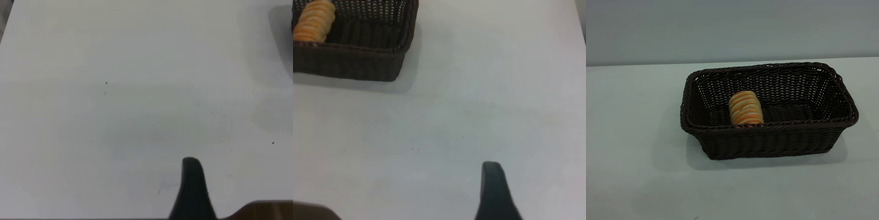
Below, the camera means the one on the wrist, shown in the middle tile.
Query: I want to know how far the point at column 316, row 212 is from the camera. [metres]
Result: The camera is 0.398 metres from the point at column 316, row 212.
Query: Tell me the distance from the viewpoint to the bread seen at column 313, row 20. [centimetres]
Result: The bread seen at column 313, row 20 sits about 46.2 centimetres away.
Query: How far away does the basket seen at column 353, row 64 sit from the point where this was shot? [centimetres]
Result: 45.2 centimetres or so.
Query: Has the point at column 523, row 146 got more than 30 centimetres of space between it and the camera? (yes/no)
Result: yes
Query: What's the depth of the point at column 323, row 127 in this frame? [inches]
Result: Approximately 18.3 inches.
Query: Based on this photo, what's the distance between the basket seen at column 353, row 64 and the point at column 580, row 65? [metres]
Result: 0.448 metres
